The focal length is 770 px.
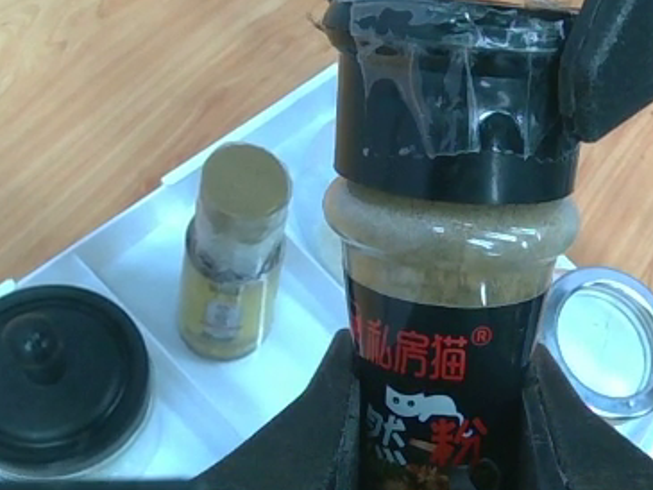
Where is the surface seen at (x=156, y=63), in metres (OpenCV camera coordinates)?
(-0.093, -0.103, 0.459)

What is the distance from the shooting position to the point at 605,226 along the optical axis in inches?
18.43

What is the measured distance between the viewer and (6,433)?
263 millimetres

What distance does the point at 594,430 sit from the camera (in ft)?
0.300

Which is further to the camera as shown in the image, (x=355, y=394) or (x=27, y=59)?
(x=27, y=59)

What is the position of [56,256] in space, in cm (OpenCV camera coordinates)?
(-12.9, 0.6, 40.6)

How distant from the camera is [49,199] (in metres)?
0.417

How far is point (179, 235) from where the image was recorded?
41.7cm

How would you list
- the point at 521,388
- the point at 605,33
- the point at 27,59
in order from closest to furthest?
the point at 605,33
the point at 521,388
the point at 27,59

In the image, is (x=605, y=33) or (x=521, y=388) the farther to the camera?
(x=521, y=388)

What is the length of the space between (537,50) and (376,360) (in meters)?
0.048

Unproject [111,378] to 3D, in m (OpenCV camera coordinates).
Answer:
(-0.070, 0.045, 0.275)

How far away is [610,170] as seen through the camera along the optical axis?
48.6 centimetres

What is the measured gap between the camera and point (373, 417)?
10.8cm

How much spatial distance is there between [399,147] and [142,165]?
35.0 centimetres

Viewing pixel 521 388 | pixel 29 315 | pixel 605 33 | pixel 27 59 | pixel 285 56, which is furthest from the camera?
pixel 285 56

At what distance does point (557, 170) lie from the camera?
10.1 centimetres

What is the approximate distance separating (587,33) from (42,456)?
0.757 ft

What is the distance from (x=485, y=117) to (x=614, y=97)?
17 mm

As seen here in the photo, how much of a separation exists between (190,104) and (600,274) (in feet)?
0.814

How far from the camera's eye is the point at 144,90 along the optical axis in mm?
451

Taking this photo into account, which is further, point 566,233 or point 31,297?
point 31,297

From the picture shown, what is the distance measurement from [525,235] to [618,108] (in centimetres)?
2.1
